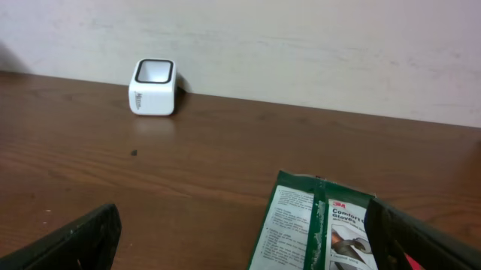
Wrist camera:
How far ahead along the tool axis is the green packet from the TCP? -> For the fingertips to be even with the green packet, the arm must advance 124 millimeters.
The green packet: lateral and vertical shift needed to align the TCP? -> The lateral and vertical move bringing the gripper in line with the green packet is 81 millimeters right and 143 millimeters down.
